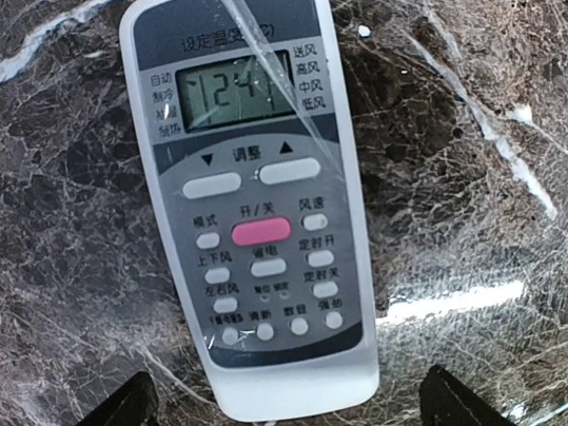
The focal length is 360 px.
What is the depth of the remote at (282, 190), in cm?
9.0
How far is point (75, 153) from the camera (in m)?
0.100
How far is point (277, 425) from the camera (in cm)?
12.5
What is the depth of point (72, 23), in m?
0.091
